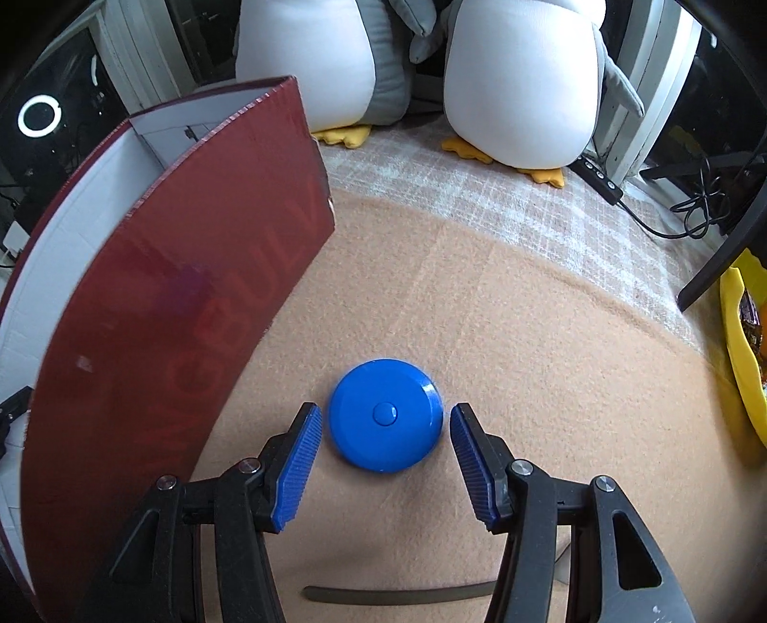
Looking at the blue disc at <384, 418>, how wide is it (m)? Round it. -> 0.05 m
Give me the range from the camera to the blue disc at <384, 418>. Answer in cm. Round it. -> 12 cm
